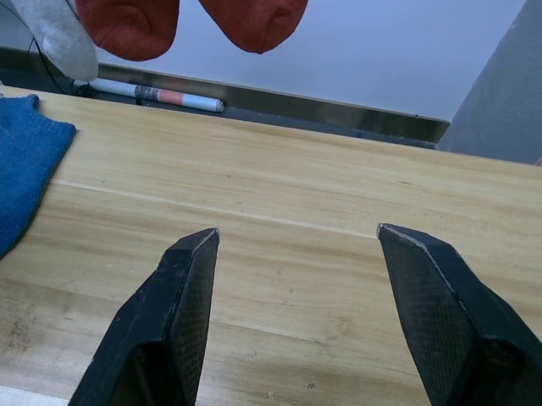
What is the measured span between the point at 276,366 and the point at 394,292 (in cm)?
13.8

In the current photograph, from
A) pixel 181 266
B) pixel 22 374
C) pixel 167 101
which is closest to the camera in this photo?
pixel 181 266

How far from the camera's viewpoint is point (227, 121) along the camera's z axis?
0.353m

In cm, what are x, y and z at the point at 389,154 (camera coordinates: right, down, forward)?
(12.4, -5.0, 34.4)

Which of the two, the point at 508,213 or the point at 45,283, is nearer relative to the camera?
the point at 45,283

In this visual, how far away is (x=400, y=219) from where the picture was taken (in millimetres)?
295

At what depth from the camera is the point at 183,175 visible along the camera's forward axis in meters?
0.307

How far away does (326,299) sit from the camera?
0.777 ft

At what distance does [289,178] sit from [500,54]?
3.043 feet

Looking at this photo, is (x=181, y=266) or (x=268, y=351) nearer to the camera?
(x=181, y=266)

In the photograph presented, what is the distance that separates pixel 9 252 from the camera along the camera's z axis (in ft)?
0.821

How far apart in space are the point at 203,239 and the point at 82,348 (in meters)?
0.181

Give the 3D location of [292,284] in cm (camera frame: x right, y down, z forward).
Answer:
(1.6, 6.1, 24.3)

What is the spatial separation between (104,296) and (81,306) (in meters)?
0.016

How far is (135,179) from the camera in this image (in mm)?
300

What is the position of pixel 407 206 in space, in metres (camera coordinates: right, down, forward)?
(0.126, 0.004, 0.304)

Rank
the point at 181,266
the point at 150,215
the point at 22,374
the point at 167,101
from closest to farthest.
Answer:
the point at 181,266 → the point at 22,374 → the point at 150,215 → the point at 167,101

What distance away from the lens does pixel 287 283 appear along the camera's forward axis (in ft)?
0.799

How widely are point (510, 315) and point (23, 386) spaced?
0.252m

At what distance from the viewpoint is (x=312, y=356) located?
8.25 inches

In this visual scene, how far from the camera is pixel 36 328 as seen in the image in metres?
0.216

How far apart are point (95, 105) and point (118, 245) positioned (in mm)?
180

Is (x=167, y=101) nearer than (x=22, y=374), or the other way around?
(x=22, y=374)
